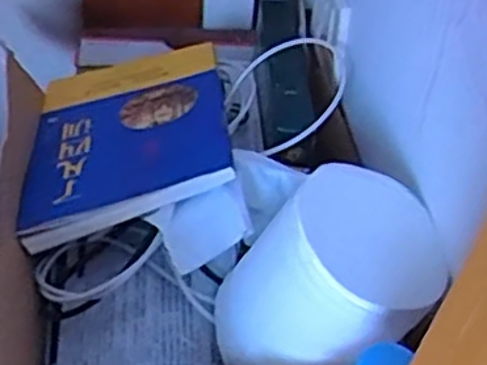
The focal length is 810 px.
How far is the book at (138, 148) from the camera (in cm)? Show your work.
Opposite edges: (19, 201), (231, 143)
True span: about 16.4 cm
Span in pixels = sqrt((231 - 19)^2 + (201 - 143)^2) = 220 px
Depth = focal length * true span / span in pixels = 810 * 16.4 / 220 = 60.4 cm
